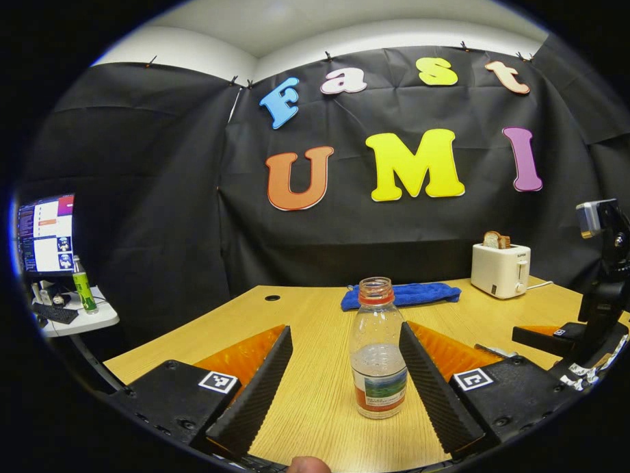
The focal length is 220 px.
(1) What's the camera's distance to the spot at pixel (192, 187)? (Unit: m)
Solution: The camera is separated from the spot at pixel (192, 187) by 0.842m.
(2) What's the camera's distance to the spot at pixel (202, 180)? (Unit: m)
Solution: The camera is separated from the spot at pixel (202, 180) by 0.885m.
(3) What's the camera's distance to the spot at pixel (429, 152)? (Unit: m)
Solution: The camera is separated from the spot at pixel (429, 152) by 0.650m.
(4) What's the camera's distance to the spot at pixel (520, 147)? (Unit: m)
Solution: The camera is separated from the spot at pixel (520, 147) by 0.473m.
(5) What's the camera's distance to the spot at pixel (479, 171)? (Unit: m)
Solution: The camera is separated from the spot at pixel (479, 171) by 0.578m.
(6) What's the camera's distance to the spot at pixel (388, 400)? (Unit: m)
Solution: The camera is separated from the spot at pixel (388, 400) by 0.155m.
